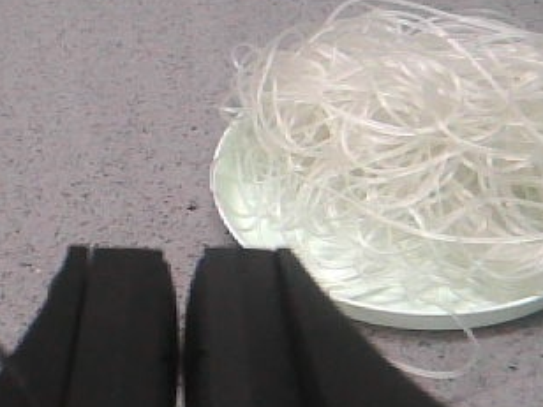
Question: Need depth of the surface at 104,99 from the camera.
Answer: 506 mm

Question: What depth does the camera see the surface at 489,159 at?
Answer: 343 mm

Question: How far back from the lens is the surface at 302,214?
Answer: 386 mm

